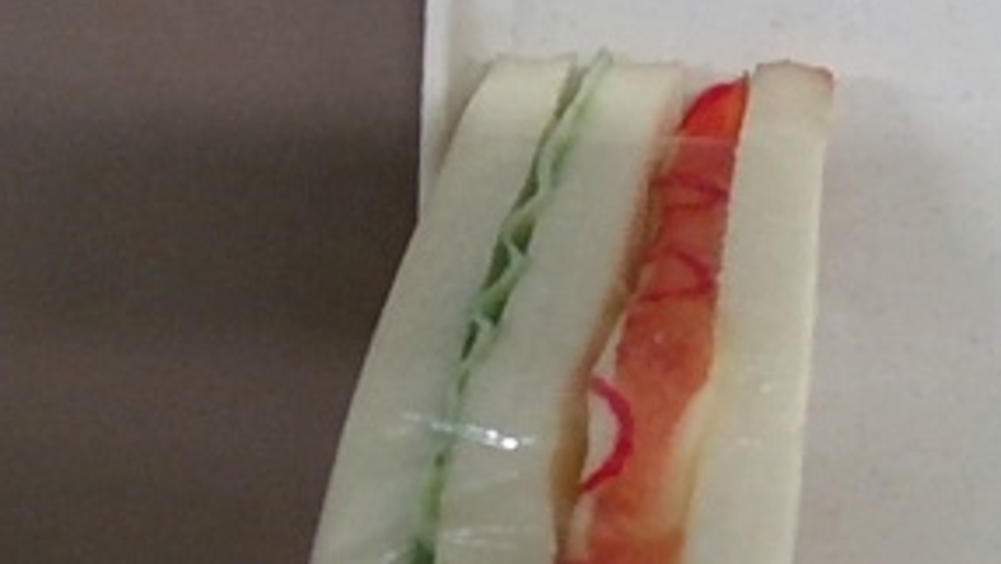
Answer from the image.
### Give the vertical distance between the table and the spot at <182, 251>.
It's 0.0 centimeters up.

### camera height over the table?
The camera is at 20.5 centimeters.

